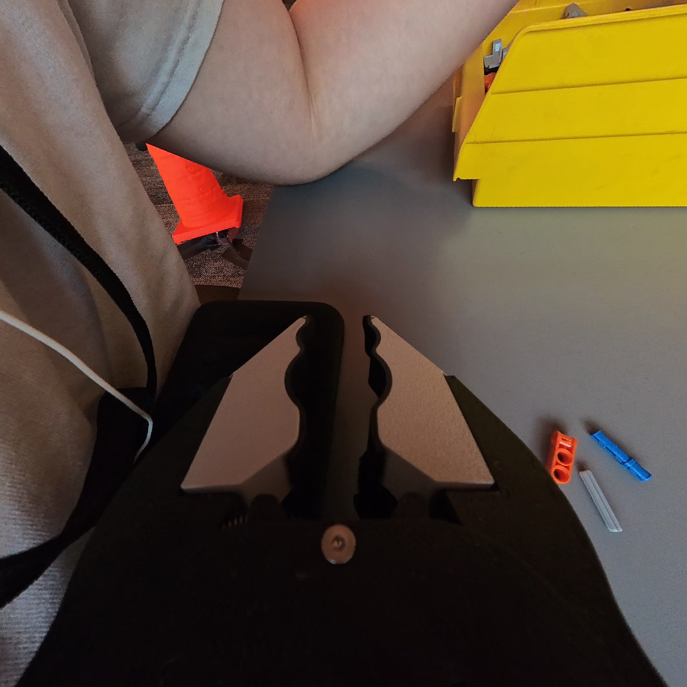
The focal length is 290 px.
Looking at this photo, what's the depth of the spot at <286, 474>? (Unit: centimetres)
7.1 cm or so.
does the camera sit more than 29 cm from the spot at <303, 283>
No
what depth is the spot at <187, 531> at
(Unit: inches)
2.2 in, roughly.
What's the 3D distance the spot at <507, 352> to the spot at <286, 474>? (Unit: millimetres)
About 146 mm apart.
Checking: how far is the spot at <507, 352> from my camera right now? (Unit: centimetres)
It's roughly 16.5 cm from the lens.
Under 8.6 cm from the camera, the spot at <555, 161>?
No
